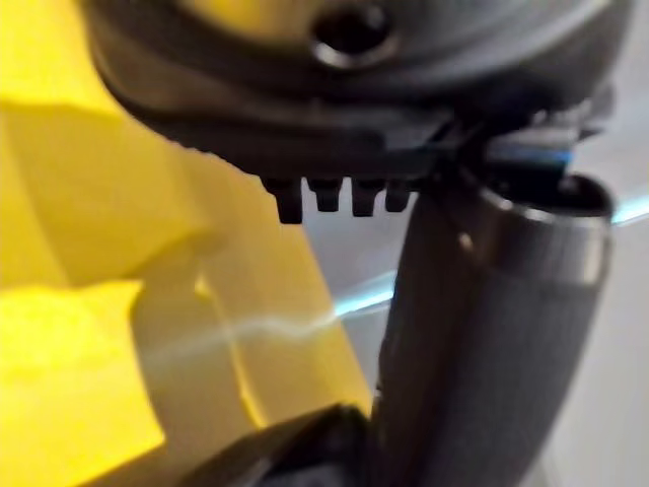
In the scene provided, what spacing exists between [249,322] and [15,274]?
102 millimetres

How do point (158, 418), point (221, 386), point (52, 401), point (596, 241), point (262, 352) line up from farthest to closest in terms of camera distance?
point (262, 352) > point (221, 386) > point (158, 418) > point (52, 401) > point (596, 241)

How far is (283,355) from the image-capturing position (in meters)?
0.19

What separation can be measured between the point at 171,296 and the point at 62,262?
40mm

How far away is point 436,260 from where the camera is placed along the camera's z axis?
0.06m

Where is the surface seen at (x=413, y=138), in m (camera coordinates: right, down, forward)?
(0.013, -0.021, 0.052)

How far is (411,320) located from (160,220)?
117 mm

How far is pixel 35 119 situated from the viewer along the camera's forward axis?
9.4 centimetres

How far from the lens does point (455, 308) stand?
51mm

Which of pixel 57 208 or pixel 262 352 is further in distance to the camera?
pixel 262 352

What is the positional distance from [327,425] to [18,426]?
8.8 centimetres

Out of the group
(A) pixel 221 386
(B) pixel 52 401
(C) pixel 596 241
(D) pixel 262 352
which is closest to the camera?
(C) pixel 596 241

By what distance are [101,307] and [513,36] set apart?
123 mm

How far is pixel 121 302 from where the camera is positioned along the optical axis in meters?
0.10

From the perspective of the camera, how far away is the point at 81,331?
9.1 centimetres

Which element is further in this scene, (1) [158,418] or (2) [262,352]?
(2) [262,352]

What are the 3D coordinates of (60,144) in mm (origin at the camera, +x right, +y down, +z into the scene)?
(-91, -38, 99)

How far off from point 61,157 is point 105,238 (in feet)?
0.09

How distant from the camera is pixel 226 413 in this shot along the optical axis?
0.14m

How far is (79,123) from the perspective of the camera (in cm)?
10.8

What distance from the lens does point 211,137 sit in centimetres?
5.5

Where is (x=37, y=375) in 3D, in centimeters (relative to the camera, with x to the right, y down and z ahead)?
(-7.8, 3.0, 7.8)

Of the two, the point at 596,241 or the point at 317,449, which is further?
the point at 317,449
